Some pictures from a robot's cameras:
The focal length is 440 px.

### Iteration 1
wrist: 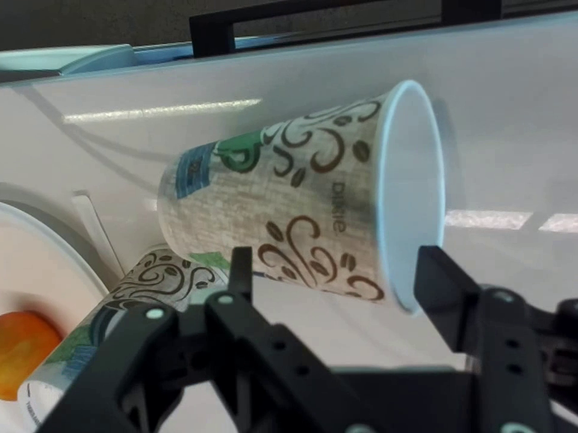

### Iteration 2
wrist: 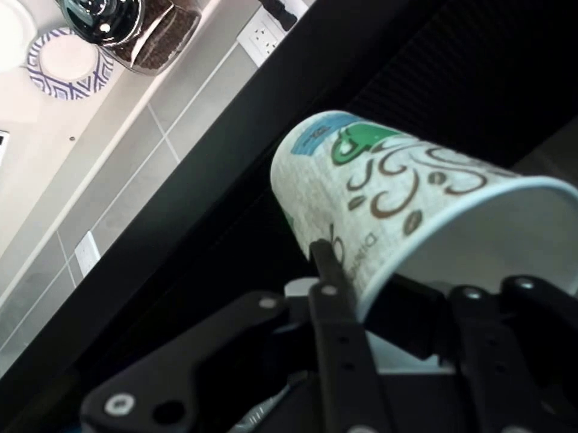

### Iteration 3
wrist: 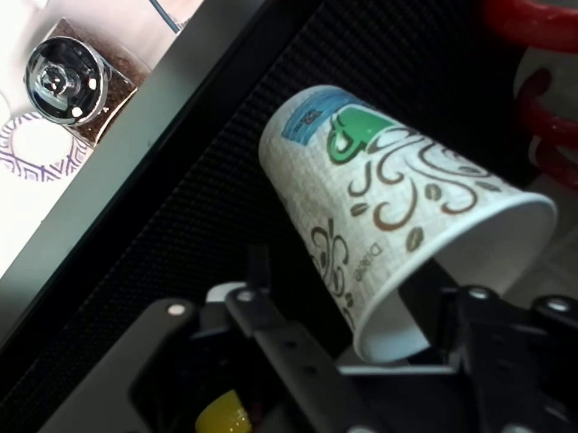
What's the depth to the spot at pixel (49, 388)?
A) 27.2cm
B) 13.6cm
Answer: A) 27.2cm
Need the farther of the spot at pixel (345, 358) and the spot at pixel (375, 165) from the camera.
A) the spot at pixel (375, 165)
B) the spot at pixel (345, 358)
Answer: B) the spot at pixel (345, 358)
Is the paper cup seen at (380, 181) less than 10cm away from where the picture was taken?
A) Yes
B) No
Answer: B) No
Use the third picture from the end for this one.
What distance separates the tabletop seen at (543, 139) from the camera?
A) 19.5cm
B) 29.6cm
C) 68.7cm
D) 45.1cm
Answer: A) 19.5cm
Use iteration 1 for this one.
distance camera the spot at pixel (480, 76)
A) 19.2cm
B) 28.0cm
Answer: A) 19.2cm
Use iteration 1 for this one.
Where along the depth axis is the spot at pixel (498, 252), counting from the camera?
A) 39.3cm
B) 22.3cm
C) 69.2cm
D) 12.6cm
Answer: B) 22.3cm
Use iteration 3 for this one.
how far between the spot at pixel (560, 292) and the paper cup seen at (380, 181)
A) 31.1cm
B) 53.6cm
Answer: A) 31.1cm
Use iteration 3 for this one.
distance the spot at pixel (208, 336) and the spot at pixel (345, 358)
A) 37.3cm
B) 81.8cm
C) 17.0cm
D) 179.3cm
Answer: A) 37.3cm
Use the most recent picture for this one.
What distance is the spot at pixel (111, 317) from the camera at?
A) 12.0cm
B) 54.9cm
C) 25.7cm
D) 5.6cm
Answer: C) 25.7cm
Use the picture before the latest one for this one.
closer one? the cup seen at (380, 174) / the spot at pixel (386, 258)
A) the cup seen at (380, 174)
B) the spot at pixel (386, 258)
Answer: B) the spot at pixel (386, 258)
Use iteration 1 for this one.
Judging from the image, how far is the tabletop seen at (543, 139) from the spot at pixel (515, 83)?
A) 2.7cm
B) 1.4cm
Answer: A) 2.7cm
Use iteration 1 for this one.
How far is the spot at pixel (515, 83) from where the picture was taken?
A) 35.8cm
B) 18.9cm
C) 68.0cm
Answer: B) 18.9cm
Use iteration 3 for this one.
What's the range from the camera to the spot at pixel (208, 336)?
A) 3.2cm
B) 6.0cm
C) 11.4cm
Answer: C) 11.4cm
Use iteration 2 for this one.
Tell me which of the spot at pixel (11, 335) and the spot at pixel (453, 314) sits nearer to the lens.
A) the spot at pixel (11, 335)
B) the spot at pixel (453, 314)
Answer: B) the spot at pixel (453, 314)
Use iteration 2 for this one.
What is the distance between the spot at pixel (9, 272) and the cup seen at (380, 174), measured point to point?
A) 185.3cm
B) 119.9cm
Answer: B) 119.9cm
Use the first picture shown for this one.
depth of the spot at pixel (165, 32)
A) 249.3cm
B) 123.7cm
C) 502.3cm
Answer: B) 123.7cm
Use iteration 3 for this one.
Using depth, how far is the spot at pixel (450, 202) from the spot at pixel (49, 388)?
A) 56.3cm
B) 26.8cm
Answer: B) 26.8cm
